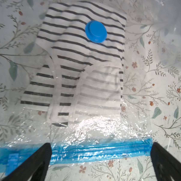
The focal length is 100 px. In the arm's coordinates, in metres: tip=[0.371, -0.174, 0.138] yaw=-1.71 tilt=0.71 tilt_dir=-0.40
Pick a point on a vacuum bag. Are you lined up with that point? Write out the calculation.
Vacuum bag: at (104, 130)
Where the gripper would land if it went straight down: (87, 129)
Error right in the image ≈ 0.036 m
Error up in the image ≈ -0.003 m
Image right, in the arm's axes = (cos(yaw), sin(yaw)) = (cos(-1.71), sin(-1.71)) = (-0.139, -0.990)
Image up, in the arm's axes = (-sin(yaw), cos(yaw)) = (0.990, -0.139)
Move = error right * image right + error up * image up = 0.036 * (-0.139, -0.990) + (-0.003) * (0.990, -0.139) = (-0.008, -0.035) m
Goal = tip + move = (0.371, -0.174) + (-0.008, -0.035) = (0.363, -0.209) m
Length of the move = sqrt((-0.008)^2 + (-0.035)^2) = 0.036 m
Lined up (within 0.02 m)? 0.036 >= 0.02, so no
